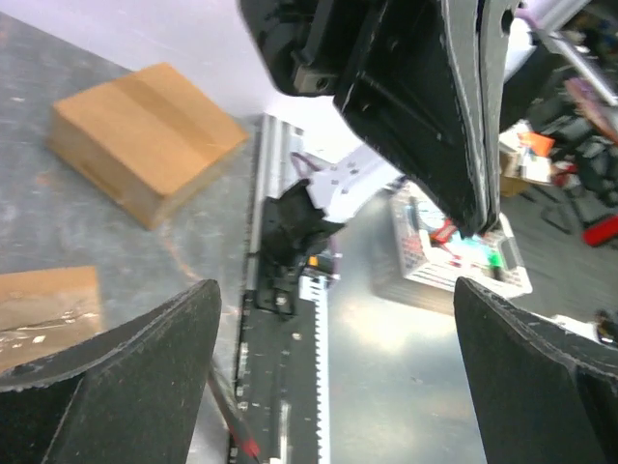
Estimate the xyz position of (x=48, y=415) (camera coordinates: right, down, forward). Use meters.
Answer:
(-0.038, 0.027, 0.063)

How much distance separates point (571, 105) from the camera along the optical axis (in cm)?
343.5

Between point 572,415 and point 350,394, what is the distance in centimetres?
55.9

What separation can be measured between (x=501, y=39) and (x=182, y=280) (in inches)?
19.08

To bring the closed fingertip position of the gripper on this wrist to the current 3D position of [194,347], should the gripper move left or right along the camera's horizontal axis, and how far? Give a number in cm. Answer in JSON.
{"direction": "left", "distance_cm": 4.2}

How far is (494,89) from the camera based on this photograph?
0.492 ft

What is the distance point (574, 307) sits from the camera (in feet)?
9.158

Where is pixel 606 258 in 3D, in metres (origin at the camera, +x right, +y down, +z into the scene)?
(2.756, 0.246, 3.638)

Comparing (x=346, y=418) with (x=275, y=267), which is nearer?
(x=346, y=418)

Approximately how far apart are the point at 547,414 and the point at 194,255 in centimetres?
54.2

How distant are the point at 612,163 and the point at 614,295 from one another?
110.9cm

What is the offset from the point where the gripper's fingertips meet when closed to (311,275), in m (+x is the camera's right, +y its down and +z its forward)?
(-0.005, 0.051, 0.518)

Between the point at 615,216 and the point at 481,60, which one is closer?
the point at 481,60

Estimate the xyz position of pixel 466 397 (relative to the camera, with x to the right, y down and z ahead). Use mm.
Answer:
(276, 289, 706)

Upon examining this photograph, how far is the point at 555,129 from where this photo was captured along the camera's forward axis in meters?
3.593

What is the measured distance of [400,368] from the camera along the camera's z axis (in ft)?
2.174

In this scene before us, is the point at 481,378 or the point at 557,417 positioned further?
the point at 481,378

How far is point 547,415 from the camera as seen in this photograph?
0.252ft

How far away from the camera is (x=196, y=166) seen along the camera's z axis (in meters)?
0.555

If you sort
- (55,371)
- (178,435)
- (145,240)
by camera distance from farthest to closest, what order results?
(145,240) > (178,435) > (55,371)

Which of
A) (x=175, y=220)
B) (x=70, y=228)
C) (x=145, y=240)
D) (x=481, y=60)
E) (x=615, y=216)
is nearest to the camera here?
(x=481, y=60)

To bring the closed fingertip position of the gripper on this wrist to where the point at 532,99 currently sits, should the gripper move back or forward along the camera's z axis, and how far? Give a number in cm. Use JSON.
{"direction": "forward", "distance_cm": 25.0}

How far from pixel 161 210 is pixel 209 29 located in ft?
1.092

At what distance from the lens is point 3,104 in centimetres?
55.0

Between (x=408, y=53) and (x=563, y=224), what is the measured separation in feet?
13.070

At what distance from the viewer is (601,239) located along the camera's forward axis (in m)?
3.587

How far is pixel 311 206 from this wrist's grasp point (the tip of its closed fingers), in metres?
0.391
